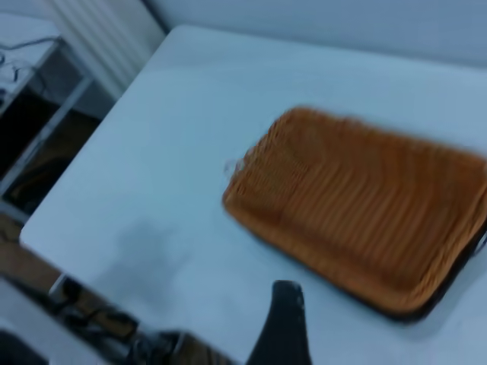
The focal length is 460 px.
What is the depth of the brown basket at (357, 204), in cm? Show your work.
True size ≈ 31.5 cm
Edges: (264, 135), (467, 255)
Size in pixels = √((467 - 264)² + (255 - 135)²) = 236 px
Distance from the camera = focal length × true size / size in pixels = 460 × 31.5 / 236 = 61.4 cm
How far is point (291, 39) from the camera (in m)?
0.934
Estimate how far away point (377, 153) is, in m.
0.633
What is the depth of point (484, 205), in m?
0.493
